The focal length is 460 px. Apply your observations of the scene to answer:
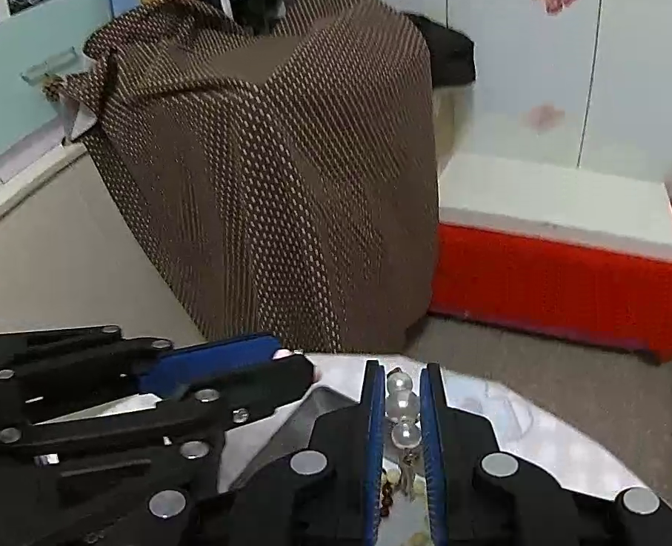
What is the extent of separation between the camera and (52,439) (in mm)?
91

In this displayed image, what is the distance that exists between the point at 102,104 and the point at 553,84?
1061 millimetres

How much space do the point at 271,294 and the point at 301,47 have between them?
38.3cm

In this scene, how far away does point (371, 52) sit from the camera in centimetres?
71.6

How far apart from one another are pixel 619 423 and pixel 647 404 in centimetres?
10.4

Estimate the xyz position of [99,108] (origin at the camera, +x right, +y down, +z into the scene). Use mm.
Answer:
(-452, -298, 737)

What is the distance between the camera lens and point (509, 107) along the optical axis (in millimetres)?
1128

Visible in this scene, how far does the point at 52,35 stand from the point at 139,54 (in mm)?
212

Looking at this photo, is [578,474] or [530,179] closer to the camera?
[578,474]

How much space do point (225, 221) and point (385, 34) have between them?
0.444m

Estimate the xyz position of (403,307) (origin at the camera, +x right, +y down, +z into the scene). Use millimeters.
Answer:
(148, 77, 1003)

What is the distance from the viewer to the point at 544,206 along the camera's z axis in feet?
3.338

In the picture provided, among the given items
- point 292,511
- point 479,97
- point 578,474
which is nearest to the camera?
point 292,511

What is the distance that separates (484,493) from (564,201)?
43.47 inches

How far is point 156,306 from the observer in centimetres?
102.2

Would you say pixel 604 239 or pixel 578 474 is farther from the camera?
pixel 604 239

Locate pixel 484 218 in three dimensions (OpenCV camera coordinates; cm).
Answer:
(35.0, -12.8, 103.8)

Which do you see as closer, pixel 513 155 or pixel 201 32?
pixel 201 32

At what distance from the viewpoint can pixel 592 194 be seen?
3.357 ft

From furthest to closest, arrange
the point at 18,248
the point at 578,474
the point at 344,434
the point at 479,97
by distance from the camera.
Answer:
the point at 479,97
the point at 18,248
the point at 578,474
the point at 344,434

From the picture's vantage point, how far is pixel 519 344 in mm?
1169

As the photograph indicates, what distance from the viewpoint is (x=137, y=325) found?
3.185ft

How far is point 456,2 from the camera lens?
100.3cm
